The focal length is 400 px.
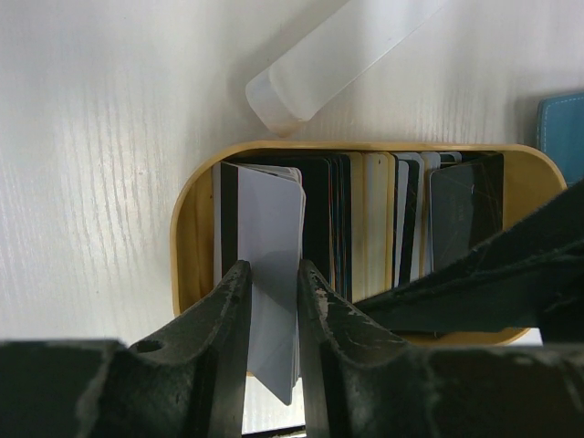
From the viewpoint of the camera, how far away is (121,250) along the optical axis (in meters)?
0.19

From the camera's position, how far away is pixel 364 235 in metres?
0.18

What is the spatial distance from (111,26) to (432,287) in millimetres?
170

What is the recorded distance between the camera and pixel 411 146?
0.19 meters

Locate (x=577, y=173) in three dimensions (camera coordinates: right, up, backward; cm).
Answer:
(16.3, 2.6, -23.0)

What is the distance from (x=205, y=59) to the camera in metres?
0.18

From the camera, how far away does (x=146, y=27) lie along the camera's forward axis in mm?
173

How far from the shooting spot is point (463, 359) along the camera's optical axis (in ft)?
0.11

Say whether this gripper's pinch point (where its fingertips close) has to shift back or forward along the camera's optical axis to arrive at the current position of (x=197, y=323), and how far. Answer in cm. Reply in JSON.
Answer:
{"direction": "back", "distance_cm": 6.3}

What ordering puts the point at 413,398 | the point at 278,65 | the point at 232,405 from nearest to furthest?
the point at 413,398 → the point at 232,405 → the point at 278,65

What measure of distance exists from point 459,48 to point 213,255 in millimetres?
167

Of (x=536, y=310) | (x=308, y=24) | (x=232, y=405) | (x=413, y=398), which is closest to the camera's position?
(x=413, y=398)

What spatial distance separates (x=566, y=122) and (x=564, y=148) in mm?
14

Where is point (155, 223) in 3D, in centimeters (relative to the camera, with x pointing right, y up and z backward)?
(-6.7, -0.2, -19.1)

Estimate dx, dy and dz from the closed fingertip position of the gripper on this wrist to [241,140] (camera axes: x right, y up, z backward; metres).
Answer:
(-0.018, 0.058, -0.044)

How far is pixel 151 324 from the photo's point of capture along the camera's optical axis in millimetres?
200

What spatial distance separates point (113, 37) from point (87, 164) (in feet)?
0.19

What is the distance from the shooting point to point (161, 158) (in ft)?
0.61

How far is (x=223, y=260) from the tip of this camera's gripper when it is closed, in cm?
2.6

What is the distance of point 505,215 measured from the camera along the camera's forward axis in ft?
0.72

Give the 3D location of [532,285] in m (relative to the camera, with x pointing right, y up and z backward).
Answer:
(0.073, -0.020, -0.121)

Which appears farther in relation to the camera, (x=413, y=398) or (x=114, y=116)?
(x=114, y=116)

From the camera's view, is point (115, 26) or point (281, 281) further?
point (115, 26)

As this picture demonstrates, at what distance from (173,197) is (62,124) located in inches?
2.30

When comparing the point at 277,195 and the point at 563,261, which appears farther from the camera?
the point at 277,195

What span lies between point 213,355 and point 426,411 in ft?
0.14

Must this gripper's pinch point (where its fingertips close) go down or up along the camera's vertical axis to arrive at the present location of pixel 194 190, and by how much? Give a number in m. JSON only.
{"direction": "up", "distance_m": 0.031}
